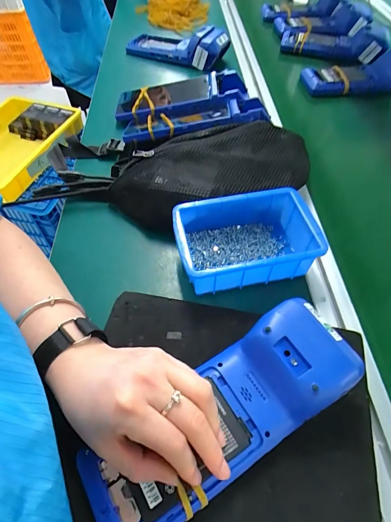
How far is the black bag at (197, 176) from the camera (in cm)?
39.8
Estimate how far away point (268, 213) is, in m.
0.317
